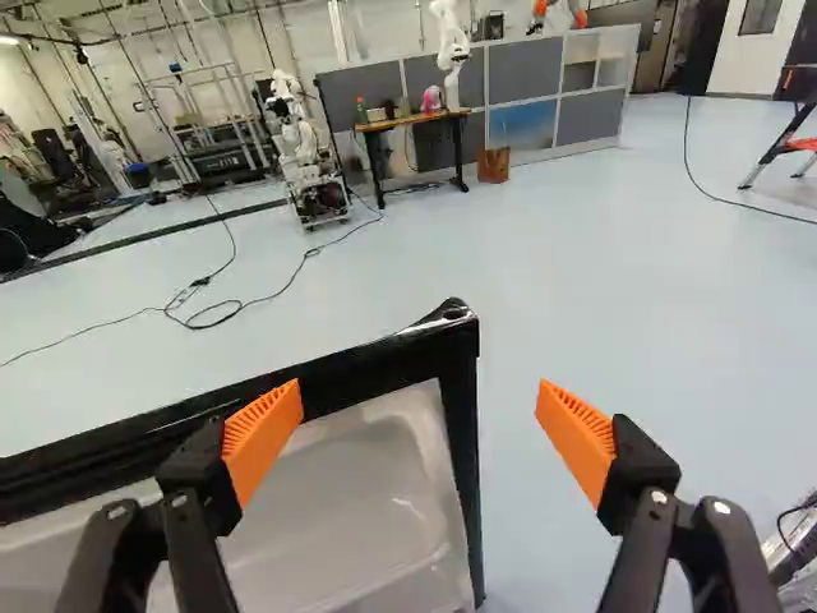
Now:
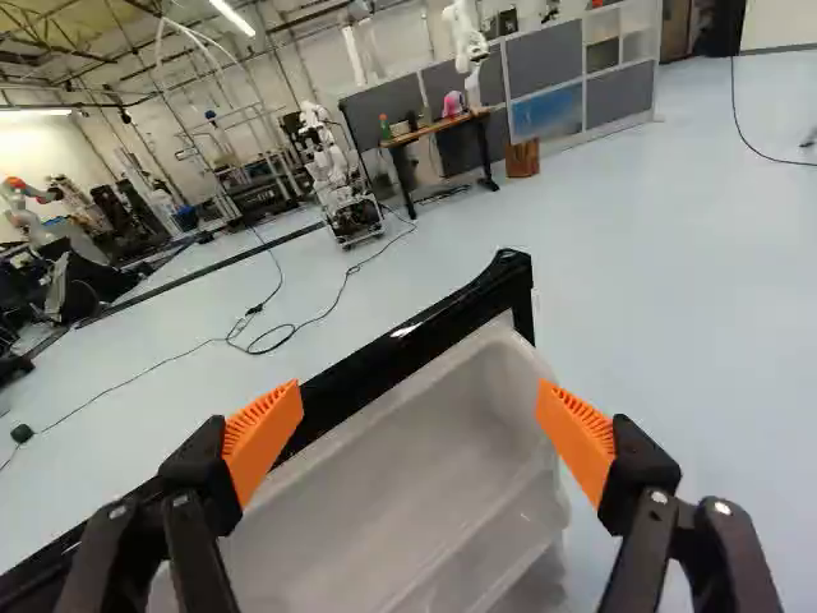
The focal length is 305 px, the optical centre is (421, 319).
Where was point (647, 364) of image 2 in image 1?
[569, 370]
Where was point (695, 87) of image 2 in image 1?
[660, 120]
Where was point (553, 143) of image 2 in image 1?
[523, 154]
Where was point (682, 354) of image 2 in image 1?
[599, 364]
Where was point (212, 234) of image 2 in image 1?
[165, 196]
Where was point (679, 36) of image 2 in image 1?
[655, 69]
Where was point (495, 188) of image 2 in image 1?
[465, 189]
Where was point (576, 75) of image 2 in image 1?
[552, 92]
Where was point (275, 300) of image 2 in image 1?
[223, 274]
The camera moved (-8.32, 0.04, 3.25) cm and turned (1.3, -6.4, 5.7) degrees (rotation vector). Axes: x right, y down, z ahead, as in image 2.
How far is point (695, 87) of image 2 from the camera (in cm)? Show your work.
Same point in image 1: (660, 120)
Lens distortion: too large to triangulate
Depth by eye ≈ 441.0 cm
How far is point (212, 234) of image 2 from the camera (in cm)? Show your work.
Same point in image 1: (165, 196)
Lens distortion: small
Corrected for the turn = (165, 196) rotated by (-1.3, 6.4, -5.7) degrees = (211, 236)
Parallax in y = 236 − 234 = 2 px, too small to triangulate
Depth by eye ≈ 518.8 cm
